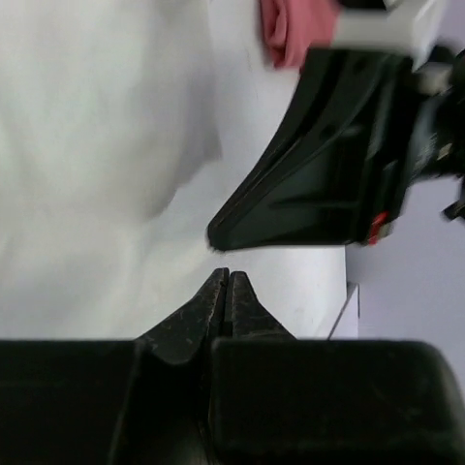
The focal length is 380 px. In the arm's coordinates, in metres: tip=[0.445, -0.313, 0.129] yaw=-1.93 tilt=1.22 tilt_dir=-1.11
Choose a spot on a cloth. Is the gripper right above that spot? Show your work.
Cloth: pixel (294, 24)
Going straight down, the gripper lands at: (52, 254)
Error right in the image ~ 0.238 m
Error up in the image ~ 0.191 m
Image right, in the arm's axes = (cos(yaw), sin(yaw)) = (cos(-1.93), sin(-1.93)) = (-0.352, -0.936)
Image up, in the arm's axes = (-sin(yaw), cos(yaw)) = (0.936, -0.352)
Move = error right * image right + error up * image up = 0.238 * (-0.352, -0.936) + 0.191 * (0.936, -0.352) = (0.095, -0.290) m
New position = tip + move = (0.445, -0.313) + (0.095, -0.290) = (0.540, -0.603) m
Length of the move = sqrt(0.095**2 + (-0.290)**2) = 0.305 m
Lined up (within 0.02 m)? 0.305 >= 0.02, so no
